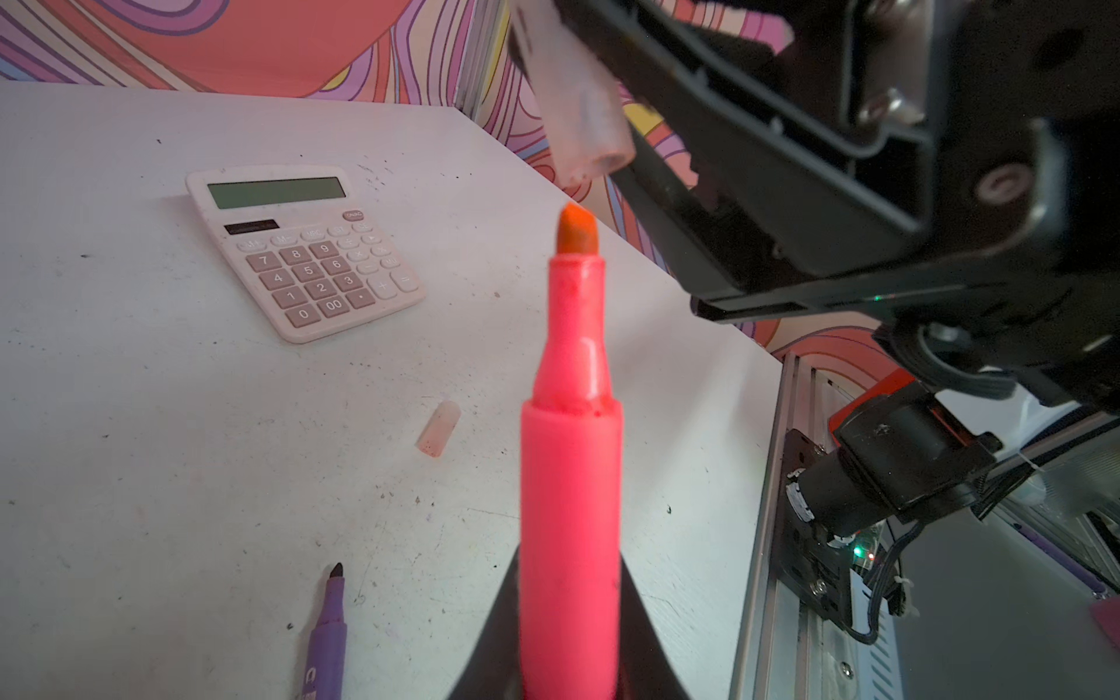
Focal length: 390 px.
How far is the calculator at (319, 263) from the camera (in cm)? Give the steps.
Physical span ≈ 14.9 cm
Endpoints: (250, 166), (361, 323)
Span in pixels = √((361 - 250)² + (323 - 166)²) = 192 px
Depth = focal length × physical span / span in pixels = 390 × 14.9 / 192 = 30.3 cm
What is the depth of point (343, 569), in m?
0.205
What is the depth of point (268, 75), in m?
0.498
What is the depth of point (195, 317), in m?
0.259
